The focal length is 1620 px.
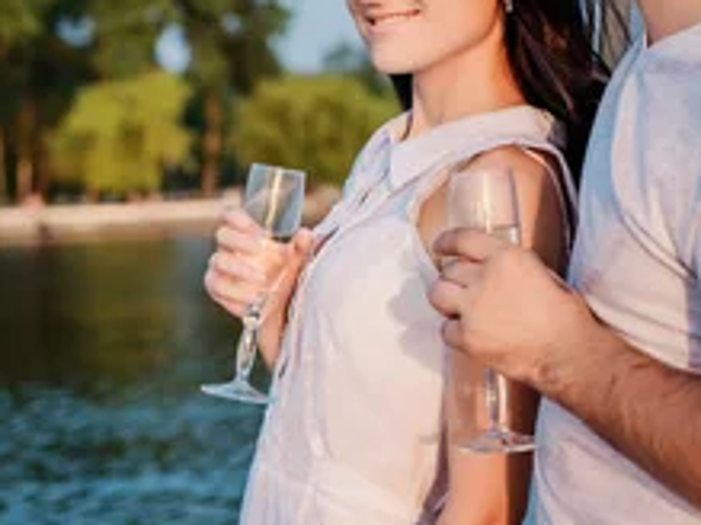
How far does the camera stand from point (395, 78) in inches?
71.3

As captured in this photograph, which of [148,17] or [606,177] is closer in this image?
[606,177]

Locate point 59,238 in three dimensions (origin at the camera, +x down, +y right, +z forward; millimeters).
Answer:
(-599, -7252, 40053)

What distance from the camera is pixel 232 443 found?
1269cm

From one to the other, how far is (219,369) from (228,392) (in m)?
14.4

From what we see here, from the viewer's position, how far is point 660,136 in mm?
1173

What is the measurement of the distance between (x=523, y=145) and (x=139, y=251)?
110 feet

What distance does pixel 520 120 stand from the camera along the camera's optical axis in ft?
5.18

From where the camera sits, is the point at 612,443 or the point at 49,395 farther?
the point at 49,395

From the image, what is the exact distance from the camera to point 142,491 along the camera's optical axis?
10.9m

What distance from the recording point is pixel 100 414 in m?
14.0

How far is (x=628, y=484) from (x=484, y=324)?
6.6 inches

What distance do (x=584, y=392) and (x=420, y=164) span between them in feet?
1.48

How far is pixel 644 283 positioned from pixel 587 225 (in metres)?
0.08

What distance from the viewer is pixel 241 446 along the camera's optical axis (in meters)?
12.5

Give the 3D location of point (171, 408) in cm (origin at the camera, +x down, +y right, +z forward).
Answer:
(128, -158, 1422)

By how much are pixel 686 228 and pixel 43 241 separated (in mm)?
38590

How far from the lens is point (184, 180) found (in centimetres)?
5284

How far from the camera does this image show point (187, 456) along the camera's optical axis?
12186mm

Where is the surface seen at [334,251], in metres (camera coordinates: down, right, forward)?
(-0.01, -0.02, 1.57)

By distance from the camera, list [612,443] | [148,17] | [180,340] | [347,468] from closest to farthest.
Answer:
[612,443] < [347,468] < [180,340] < [148,17]

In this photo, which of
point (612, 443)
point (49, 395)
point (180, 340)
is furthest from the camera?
point (180, 340)
